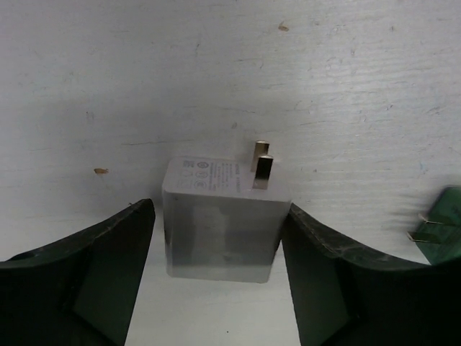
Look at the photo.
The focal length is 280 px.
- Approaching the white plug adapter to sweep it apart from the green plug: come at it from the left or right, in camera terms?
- Right
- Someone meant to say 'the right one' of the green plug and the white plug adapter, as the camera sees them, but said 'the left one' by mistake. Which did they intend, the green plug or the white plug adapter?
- The green plug
